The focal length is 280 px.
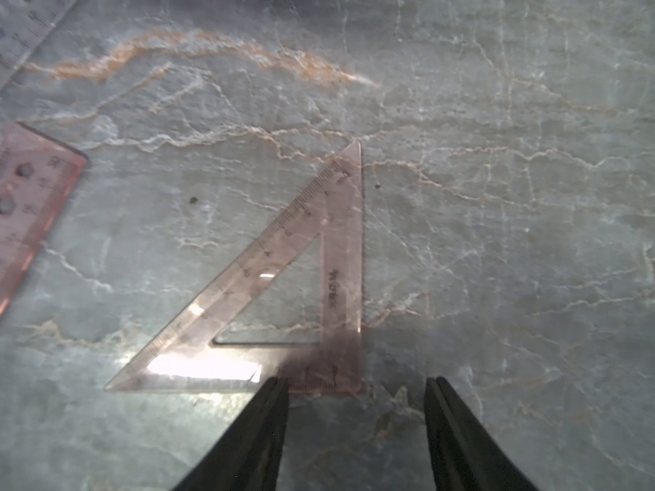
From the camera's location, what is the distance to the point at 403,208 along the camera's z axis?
0.11 m

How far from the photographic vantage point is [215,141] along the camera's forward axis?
0.364ft

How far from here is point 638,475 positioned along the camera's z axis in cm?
9.6

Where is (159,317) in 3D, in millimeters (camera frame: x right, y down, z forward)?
(-60, 24, 106)

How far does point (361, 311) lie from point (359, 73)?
0.09 m

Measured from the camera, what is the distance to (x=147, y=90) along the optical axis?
0.11 metres

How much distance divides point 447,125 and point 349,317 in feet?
0.27

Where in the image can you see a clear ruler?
[5, 46]

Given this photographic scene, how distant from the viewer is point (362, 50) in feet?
0.37

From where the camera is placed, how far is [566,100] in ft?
0.35

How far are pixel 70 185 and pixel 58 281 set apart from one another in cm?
3.3

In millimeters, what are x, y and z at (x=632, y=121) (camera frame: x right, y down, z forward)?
(133, -50, 107)

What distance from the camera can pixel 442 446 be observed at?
0.267ft

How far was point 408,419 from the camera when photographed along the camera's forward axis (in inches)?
3.94

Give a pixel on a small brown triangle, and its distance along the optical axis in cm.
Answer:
(344, 262), 10.5 cm

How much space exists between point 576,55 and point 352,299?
0.14 metres
